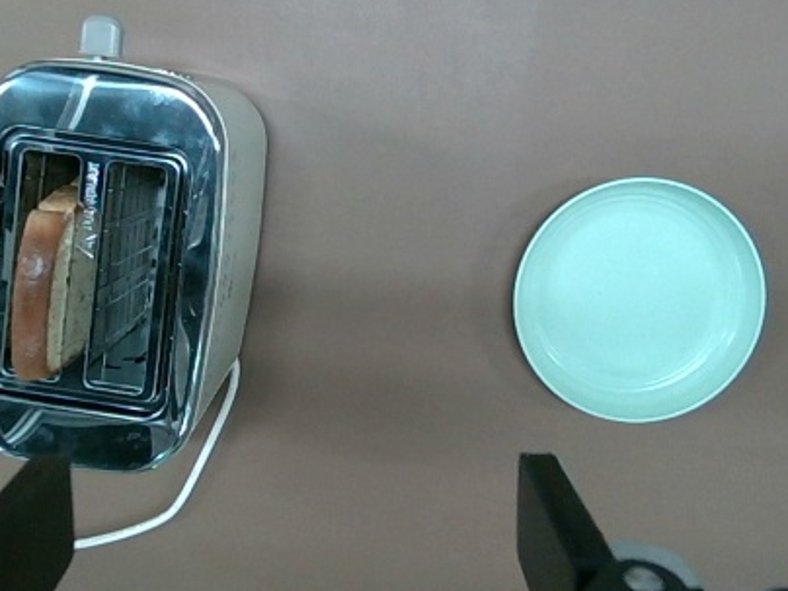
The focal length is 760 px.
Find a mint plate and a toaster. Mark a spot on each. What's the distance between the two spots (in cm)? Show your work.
Mint plate: at (640, 301), depth: about 61.5 cm
Toaster: at (108, 264), depth: about 47.0 cm
Offset across the image: about 39.1 cm
Depth offset = 61.5 - 47.0 = 14.5 cm
Distance = sqrt(offset across the image^2 + depth offset^2) = sqrt(39.1^2 + 14.5^2) = 41.7 cm
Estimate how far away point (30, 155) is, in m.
0.453
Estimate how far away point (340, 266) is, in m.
0.630
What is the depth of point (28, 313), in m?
0.407
